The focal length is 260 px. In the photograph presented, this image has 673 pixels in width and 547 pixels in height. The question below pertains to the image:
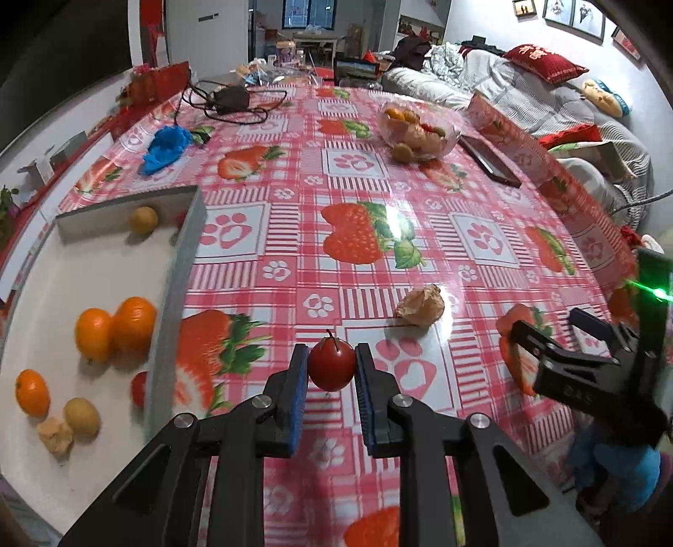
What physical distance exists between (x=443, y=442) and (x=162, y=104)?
25.60 inches

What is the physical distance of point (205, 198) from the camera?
0.231 m

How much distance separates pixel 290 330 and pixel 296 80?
93.9cm

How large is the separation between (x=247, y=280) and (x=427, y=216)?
0.182 m

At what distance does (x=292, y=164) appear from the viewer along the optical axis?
273 millimetres

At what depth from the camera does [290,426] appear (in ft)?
0.232

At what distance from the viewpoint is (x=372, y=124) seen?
37.4 centimetres

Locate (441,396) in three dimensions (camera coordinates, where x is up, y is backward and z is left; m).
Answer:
(-0.068, -0.141, -0.070)

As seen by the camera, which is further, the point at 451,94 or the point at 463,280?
the point at 451,94

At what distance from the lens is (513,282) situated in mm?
202

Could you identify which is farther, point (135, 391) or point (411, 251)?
point (411, 251)

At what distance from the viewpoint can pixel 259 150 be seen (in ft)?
0.955

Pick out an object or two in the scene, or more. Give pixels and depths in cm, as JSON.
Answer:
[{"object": "small round red tomato", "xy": [332, 365], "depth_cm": 10.7}]

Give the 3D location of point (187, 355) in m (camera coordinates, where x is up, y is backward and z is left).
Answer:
(-0.044, -0.143, 0.091)

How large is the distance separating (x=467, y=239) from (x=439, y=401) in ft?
0.527

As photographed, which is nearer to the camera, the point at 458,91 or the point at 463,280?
the point at 463,280

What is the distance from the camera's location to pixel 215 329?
156 millimetres

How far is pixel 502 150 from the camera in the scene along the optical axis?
41.2 cm
